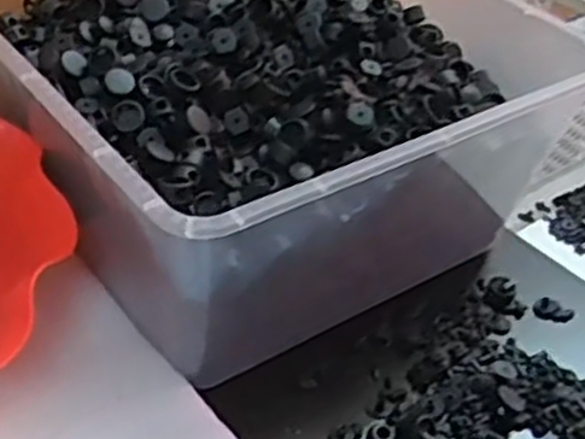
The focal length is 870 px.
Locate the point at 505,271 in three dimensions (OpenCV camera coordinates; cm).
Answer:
(13.4, 3.4, 56.5)

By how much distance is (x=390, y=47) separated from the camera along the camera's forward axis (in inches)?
20.83

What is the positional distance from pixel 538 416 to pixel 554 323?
83 mm

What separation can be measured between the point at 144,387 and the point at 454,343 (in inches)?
7.20

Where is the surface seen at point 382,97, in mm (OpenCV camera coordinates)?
(47, -65, 473)

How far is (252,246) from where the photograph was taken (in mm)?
406

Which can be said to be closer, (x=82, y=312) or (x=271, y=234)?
(x=271, y=234)

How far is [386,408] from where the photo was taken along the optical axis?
0.470 m

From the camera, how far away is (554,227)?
2.594 ft

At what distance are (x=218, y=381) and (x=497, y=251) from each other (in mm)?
231

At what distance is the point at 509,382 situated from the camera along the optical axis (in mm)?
484

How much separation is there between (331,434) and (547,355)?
144 millimetres

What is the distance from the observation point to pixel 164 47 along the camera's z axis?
1.602 ft

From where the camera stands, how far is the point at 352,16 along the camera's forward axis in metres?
0.536

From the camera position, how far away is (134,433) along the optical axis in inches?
16.70

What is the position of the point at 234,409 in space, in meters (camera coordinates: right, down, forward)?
(-0.030, 0.099, 0.446)

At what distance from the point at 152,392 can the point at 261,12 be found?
230mm

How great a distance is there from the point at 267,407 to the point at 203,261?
109mm

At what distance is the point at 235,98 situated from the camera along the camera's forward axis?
0.466 m
